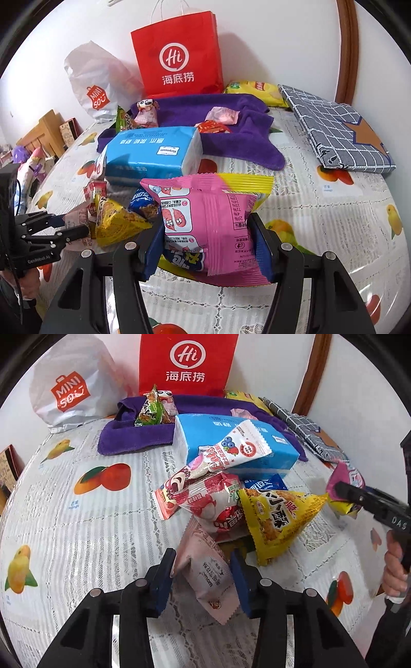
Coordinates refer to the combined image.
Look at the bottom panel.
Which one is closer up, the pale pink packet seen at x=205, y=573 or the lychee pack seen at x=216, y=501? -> pale pink packet
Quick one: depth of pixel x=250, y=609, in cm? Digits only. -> 6.3
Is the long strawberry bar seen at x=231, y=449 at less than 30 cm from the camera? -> Yes
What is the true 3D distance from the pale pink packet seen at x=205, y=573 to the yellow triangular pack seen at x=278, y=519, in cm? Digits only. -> 7.3
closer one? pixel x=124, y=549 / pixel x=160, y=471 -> pixel x=124, y=549
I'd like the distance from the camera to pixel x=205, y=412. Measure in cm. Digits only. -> 32.2
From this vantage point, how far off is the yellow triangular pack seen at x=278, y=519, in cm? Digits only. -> 12.2
